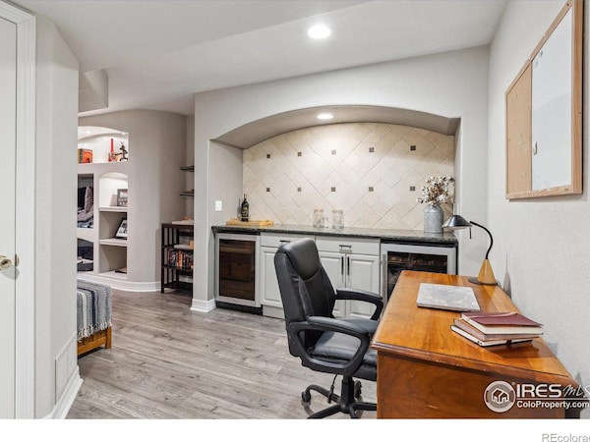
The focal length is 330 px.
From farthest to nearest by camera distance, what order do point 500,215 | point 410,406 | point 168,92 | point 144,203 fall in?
point 144,203, point 168,92, point 500,215, point 410,406

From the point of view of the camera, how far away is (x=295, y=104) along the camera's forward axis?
3.39m

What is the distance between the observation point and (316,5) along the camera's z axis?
1.67 m

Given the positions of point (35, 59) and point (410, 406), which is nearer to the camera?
point (410, 406)

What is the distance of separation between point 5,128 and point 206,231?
7.81 feet

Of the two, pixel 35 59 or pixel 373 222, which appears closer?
pixel 35 59

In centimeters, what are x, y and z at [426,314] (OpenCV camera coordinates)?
(55, 40, 142)

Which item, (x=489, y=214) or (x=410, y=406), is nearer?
(x=410, y=406)

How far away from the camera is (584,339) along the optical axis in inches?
38.2

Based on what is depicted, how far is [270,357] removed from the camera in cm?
272

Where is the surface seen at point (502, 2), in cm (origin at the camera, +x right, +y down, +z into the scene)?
(130, -137, 212)

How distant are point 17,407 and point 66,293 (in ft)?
2.07

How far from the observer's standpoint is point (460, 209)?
9.25ft

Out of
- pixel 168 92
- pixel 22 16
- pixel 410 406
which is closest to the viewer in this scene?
pixel 410 406

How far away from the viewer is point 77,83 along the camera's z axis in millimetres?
2144

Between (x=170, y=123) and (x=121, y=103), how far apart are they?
2.28 feet

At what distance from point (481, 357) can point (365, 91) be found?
2642 millimetres

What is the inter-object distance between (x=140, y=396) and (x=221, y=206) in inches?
92.4

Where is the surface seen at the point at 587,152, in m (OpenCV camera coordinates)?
(0.85, -0.20, 0.99)

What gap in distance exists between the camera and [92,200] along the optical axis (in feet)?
17.7

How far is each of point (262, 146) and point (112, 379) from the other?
302 centimetres

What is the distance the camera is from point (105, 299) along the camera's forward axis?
2.79 m

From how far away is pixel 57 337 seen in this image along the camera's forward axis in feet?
6.28
